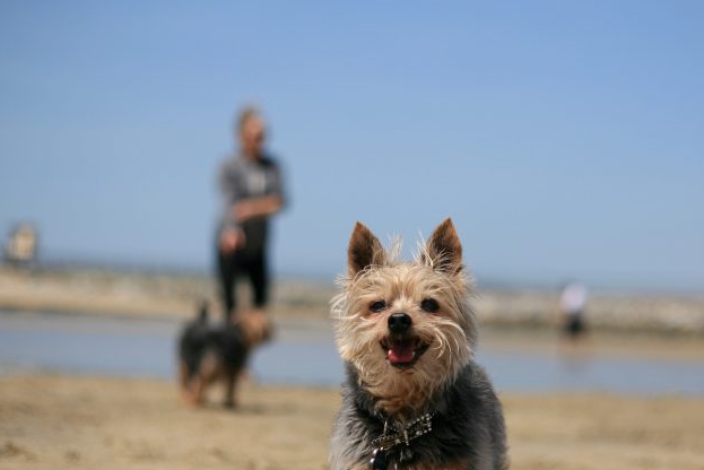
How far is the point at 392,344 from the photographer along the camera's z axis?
4.38 meters

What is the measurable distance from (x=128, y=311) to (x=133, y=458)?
22.4 metres

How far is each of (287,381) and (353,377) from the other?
10878 mm

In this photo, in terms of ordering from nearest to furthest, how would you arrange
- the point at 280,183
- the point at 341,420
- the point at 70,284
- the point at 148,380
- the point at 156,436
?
1. the point at 341,420
2. the point at 156,436
3. the point at 280,183
4. the point at 148,380
5. the point at 70,284

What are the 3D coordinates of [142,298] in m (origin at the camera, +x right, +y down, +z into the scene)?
(-7.95, 2.46, 36.48)

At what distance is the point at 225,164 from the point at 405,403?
6979mm

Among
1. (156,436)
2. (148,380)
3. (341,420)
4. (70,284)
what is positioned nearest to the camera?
(341,420)

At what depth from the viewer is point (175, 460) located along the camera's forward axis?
798 centimetres

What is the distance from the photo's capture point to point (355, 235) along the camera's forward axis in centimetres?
474

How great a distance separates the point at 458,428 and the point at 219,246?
268 inches

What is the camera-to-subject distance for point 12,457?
7.40 meters

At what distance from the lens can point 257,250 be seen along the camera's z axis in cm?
1088

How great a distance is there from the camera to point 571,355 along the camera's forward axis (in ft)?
78.4

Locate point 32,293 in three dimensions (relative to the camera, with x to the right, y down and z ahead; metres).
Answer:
(-10.67, 1.97, 32.29)

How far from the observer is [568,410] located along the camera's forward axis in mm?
12668

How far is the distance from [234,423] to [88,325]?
14134 mm

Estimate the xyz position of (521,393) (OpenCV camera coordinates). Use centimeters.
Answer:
(273, 256, 1484)

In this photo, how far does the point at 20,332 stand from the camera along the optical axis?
19759 millimetres

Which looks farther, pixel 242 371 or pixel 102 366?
pixel 102 366

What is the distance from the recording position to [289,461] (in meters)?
8.32

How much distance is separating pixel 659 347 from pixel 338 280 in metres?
25.3

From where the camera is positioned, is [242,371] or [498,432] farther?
[242,371]
